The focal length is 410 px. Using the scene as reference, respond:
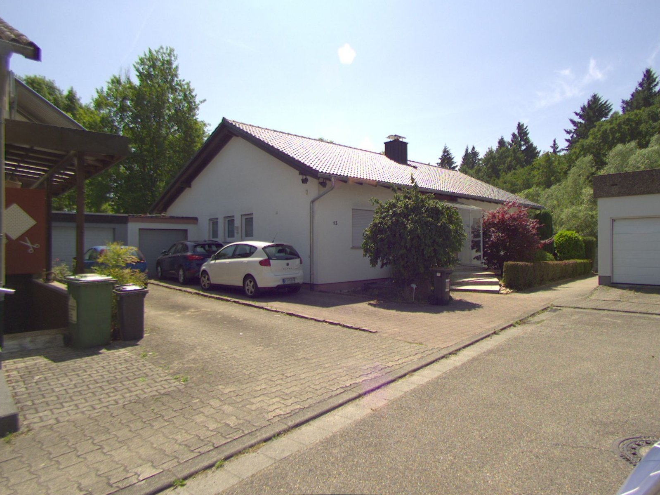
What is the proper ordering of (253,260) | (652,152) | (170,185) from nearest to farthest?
(253,260), (170,185), (652,152)

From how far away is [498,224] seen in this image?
16.5 m

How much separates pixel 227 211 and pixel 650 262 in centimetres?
1546

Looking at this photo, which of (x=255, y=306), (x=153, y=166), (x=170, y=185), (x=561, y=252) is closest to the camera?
(x=255, y=306)

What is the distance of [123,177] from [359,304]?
2766cm

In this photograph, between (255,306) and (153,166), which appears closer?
(255,306)

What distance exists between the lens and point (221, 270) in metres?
12.8

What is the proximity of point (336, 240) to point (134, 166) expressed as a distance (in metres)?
28.9

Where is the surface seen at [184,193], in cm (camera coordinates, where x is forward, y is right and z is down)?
(2102, -742, -265)

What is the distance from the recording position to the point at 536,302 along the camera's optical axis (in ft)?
35.3

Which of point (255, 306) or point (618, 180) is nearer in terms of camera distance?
point (255, 306)

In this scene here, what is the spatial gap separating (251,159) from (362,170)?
467cm

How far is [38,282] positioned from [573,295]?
1479 cm

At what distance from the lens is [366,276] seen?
1458 cm

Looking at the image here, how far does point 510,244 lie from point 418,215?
7.73 meters

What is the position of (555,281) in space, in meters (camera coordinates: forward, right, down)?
(16.65, 9.25, 1.35)

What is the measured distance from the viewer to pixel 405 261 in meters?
10.6

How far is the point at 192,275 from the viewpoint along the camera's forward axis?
48.6ft

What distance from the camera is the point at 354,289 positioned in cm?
1313

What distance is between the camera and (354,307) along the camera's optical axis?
10000mm

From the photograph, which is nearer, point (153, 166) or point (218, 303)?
point (218, 303)

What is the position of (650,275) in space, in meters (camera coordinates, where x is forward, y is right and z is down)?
(12.70, 10.09, 0.84)

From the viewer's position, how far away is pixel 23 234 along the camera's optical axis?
11350 millimetres
